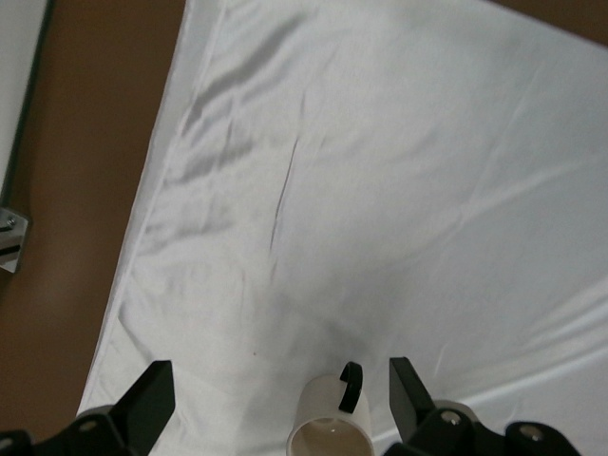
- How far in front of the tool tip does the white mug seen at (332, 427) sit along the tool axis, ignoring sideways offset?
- 26.6 centimetres in the pointing direction.
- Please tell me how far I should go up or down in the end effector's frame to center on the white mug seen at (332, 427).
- Go 21.8 centimetres down.
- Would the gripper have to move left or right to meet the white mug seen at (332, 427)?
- Hmm, right.
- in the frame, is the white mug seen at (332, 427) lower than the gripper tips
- Yes.
